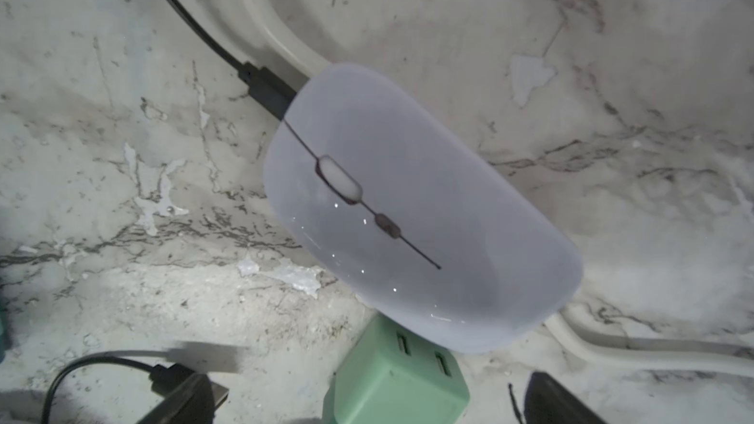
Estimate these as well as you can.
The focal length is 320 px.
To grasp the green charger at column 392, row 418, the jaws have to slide right.
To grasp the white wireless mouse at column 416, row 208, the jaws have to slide right.
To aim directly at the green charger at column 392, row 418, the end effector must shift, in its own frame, down.
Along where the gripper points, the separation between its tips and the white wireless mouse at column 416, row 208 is 0.02m.
